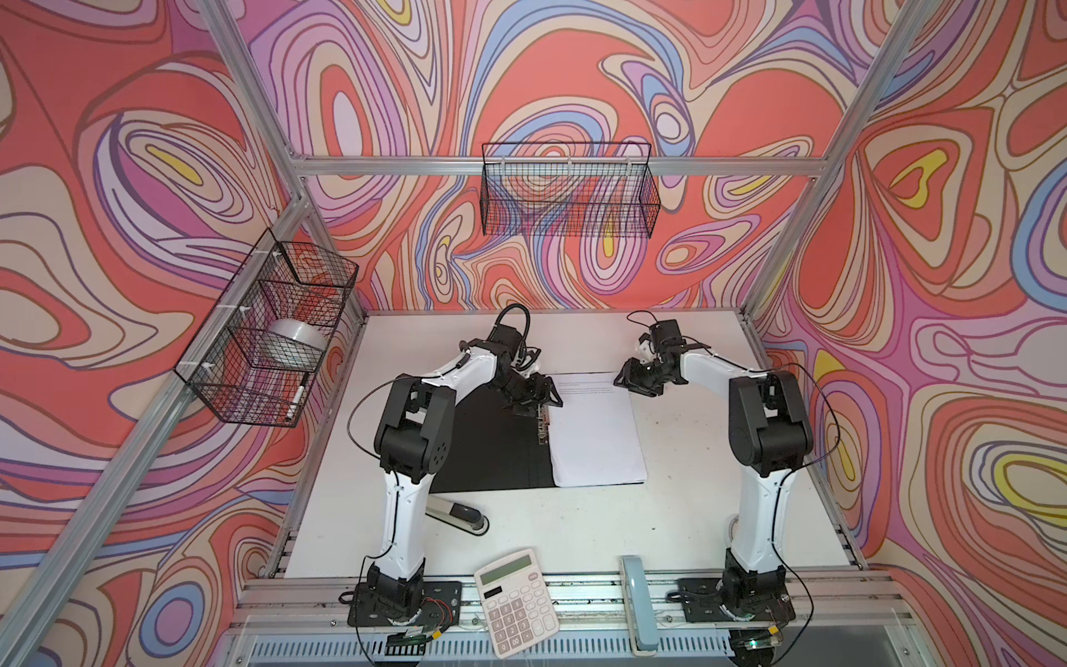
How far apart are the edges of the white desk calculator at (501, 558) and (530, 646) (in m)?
0.145
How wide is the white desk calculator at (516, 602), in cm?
11.7
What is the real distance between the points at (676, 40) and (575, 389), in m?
0.767
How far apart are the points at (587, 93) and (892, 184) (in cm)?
61.4
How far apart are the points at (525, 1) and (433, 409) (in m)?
0.735
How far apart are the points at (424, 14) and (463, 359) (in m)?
0.636
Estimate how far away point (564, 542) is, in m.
0.826
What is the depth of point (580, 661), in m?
0.691
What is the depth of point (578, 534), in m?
0.840
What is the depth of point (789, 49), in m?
0.777
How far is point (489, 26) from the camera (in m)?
0.759
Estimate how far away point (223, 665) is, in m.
0.702
